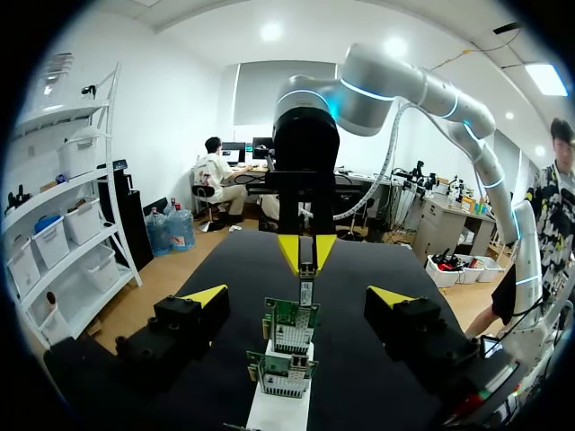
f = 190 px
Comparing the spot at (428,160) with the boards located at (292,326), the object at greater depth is the spot at (428,160).
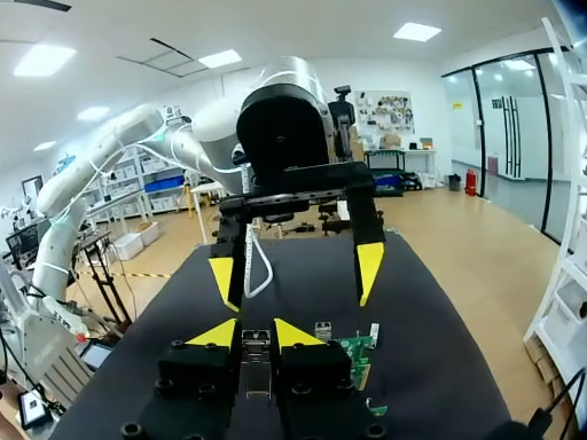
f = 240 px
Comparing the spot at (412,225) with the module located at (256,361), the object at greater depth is the spot at (412,225).
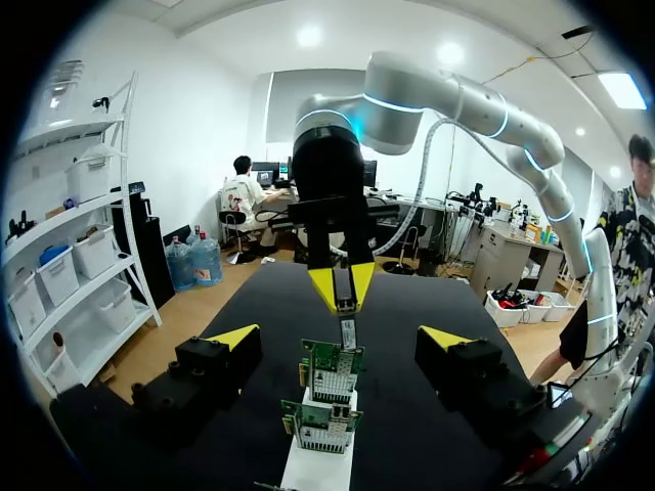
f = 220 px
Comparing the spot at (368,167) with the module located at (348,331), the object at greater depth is the spot at (368,167).
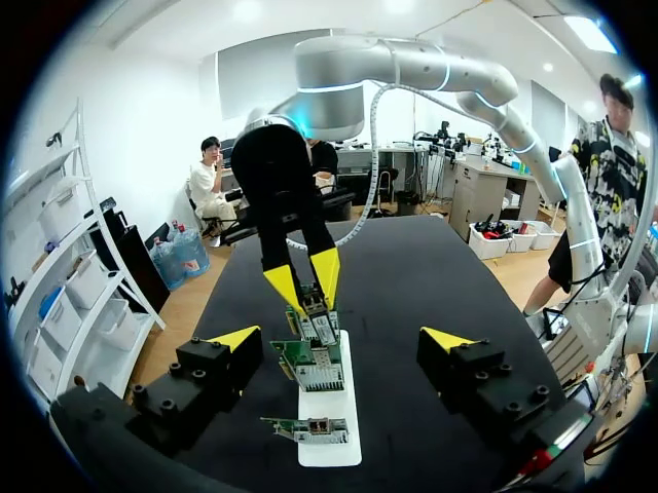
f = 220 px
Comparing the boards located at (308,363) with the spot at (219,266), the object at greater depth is the spot at (219,266).
